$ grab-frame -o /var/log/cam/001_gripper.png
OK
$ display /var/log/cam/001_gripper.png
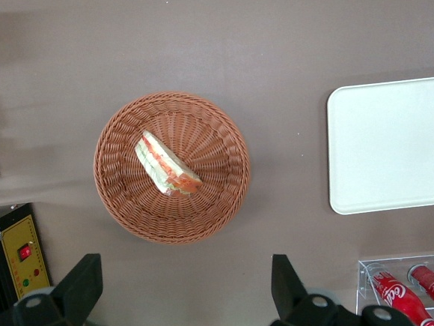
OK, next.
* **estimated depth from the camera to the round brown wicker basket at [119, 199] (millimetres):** 574
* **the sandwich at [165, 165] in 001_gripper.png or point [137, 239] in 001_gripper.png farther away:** point [137, 239] in 001_gripper.png
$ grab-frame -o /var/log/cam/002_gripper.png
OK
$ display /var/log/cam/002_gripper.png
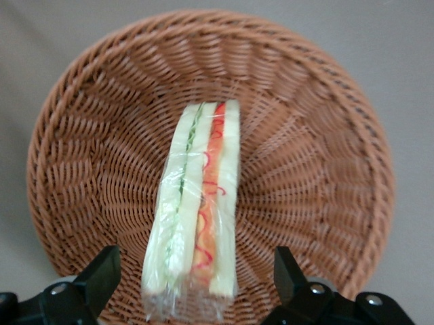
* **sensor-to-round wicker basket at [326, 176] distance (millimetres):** 237
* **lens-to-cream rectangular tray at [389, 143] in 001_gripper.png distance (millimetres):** 601
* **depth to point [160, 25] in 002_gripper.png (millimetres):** 181
